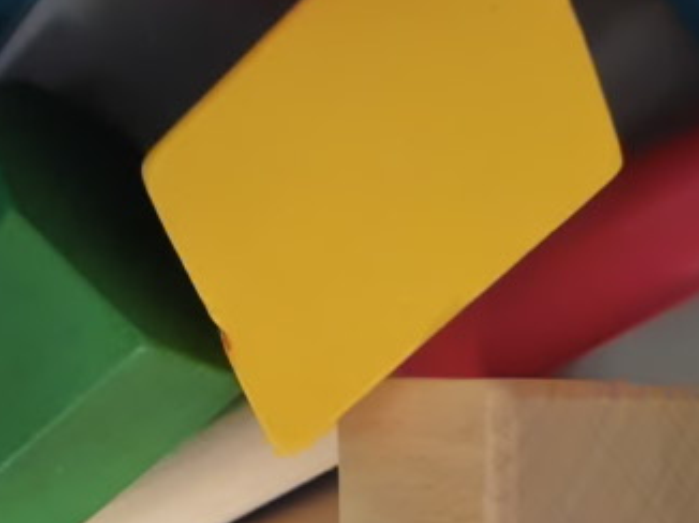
What is the distance between the camera and the spot at (269, 91)?
=> 8.9 centimetres
is the spot at (436, 459) more distant from the lens than the spot at (487, 374)
Yes or no?
=> no
What depth does the camera see the spot at (309, 461) at?
=> 12.3 centimetres
